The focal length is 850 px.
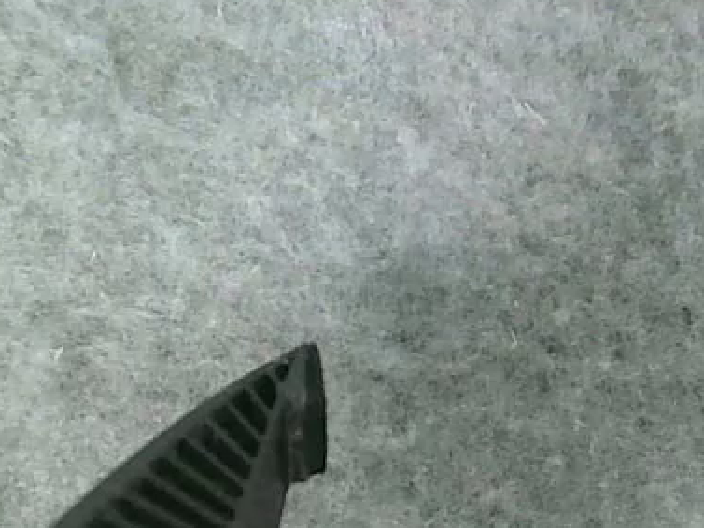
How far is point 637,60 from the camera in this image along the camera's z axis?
0.638 ft

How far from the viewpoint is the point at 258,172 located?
0.178m

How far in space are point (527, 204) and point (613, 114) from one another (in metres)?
0.030

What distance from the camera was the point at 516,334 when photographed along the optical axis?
0.609ft

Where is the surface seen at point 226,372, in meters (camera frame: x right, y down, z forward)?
(-0.026, 0.022, 0.175)

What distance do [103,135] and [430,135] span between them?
69 mm

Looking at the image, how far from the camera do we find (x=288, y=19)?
0.181 m

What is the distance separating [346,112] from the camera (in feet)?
0.598

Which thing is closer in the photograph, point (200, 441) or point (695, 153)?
point (200, 441)

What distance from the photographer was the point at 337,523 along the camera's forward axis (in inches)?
6.95

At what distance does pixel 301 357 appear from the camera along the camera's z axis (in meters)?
0.126

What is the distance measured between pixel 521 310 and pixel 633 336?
0.027 m

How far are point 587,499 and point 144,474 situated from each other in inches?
4.66

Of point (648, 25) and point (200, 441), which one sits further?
point (648, 25)

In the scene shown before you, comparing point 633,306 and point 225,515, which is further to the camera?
point 633,306

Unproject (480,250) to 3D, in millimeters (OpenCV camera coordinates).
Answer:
(28, -3, 185)

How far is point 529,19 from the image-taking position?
190 millimetres

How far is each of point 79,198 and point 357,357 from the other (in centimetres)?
6.6

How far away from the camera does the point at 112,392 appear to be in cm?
17.0

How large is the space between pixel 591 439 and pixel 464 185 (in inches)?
2.45

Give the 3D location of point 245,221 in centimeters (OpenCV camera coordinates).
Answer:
(-2.2, -0.9, 17.7)
